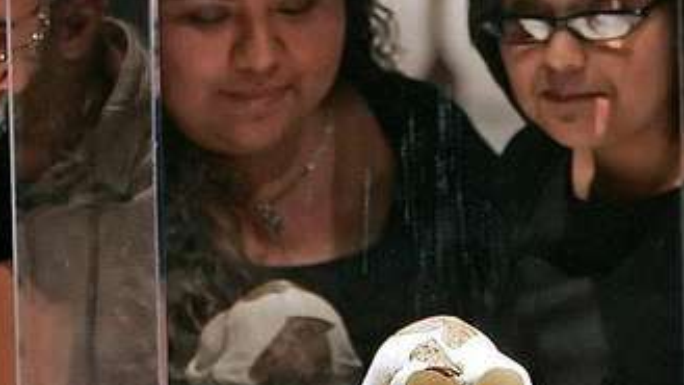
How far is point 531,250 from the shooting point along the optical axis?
789 centimetres

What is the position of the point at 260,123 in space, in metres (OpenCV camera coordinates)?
(-0.11, -0.10, 7.50)

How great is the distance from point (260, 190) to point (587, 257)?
2.33 feet

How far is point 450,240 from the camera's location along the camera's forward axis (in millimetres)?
7768

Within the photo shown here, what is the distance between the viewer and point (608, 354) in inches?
315

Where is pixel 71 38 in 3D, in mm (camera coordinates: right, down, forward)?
(-372, -212, 7297)

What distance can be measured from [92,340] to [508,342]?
0.77 metres

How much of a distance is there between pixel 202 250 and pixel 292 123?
0.90 ft

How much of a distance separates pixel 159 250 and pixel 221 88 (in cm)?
28

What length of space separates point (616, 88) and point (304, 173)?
2.10 feet

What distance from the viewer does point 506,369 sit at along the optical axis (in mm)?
7348

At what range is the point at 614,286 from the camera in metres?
8.04

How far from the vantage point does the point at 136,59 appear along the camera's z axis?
7254 millimetres

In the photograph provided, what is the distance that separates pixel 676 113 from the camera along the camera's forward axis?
8.10 m

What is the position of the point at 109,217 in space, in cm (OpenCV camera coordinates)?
(-32, 3, 732)

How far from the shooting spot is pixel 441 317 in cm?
750

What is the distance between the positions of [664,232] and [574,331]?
0.27 m

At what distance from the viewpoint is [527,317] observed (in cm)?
785
